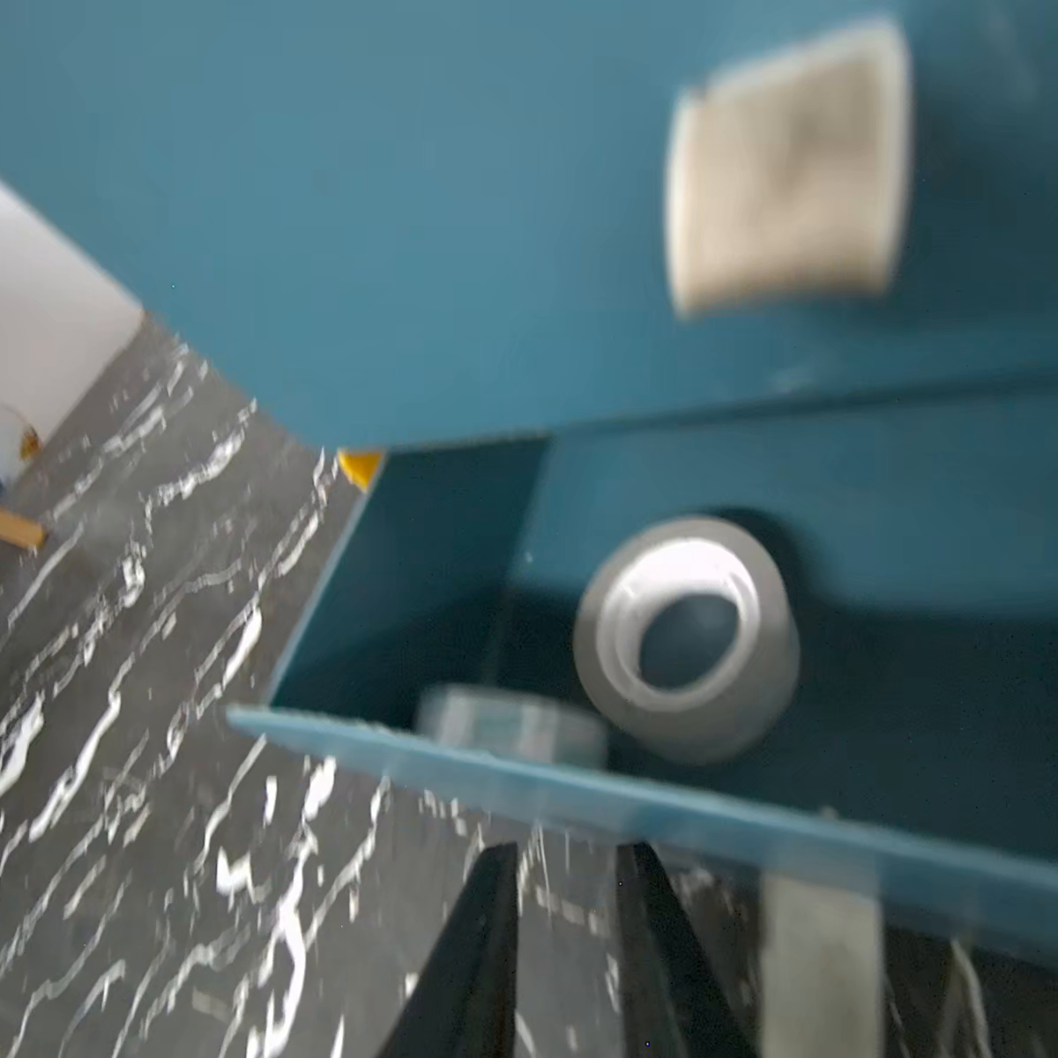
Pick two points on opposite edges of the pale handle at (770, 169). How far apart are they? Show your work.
True size ≈ 1.5 cm
Opposite edges: (666, 182), (911, 152)
Size in pixels = √((911 − 666)² + (182 − 152)²) = 247 px
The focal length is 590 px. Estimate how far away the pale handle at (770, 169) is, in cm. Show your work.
Depth = focal length × true size / size in pixels = 590 × 1.5 / 247 = 3.6 cm
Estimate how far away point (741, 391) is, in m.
0.069
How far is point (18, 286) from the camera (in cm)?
47.8
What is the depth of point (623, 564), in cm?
14.8
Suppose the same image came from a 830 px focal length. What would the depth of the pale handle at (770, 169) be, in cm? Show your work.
Depth = focal length × true size / size in pixels = 830 × 1.5 / 247 = 5.0 cm
